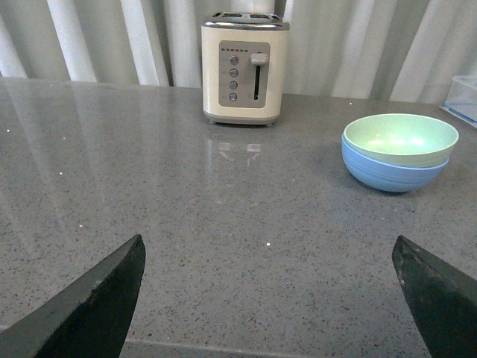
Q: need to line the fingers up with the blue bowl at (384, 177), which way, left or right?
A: right
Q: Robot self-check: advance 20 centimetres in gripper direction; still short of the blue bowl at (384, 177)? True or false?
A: true
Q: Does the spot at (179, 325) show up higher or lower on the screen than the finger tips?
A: lower
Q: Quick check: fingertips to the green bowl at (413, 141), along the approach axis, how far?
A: approximately 33 centimetres
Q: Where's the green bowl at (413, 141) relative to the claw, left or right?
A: right
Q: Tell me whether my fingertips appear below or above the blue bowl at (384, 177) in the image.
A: below
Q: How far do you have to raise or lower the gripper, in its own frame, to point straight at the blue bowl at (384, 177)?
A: down 11 centimetres
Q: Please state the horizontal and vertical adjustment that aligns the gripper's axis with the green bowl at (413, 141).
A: right 25 centimetres and down 9 centimetres
